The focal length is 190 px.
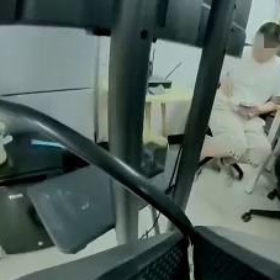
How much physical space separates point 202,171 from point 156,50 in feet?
3.63

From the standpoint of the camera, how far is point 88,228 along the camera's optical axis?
0.41 metres

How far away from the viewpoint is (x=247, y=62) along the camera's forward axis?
3.951 feet

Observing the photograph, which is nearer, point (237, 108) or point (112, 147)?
point (112, 147)

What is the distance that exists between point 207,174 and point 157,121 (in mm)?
653

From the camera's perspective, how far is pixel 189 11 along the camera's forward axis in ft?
1.11

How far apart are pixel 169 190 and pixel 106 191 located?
17.8cm

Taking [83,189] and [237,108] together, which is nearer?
[83,189]

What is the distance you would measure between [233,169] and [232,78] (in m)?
0.82

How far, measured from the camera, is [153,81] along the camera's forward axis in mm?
1060

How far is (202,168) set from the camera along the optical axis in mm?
1651

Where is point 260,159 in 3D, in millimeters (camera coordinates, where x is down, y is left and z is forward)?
(143, -793, 1064)

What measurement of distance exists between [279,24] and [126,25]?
2779mm

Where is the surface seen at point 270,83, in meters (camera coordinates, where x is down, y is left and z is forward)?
(-0.434, -0.961, 1.130)

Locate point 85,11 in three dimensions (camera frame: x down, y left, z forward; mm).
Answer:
(-174, 84, 233)

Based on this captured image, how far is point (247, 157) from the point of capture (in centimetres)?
111.4

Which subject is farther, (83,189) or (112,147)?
(83,189)

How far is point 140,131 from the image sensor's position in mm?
279

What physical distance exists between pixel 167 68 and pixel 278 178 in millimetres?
1101

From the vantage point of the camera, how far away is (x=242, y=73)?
1238mm

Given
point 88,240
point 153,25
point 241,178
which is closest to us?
point 153,25

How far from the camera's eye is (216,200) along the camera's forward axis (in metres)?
1.31

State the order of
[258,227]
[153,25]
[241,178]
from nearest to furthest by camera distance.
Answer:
1. [153,25]
2. [258,227]
3. [241,178]
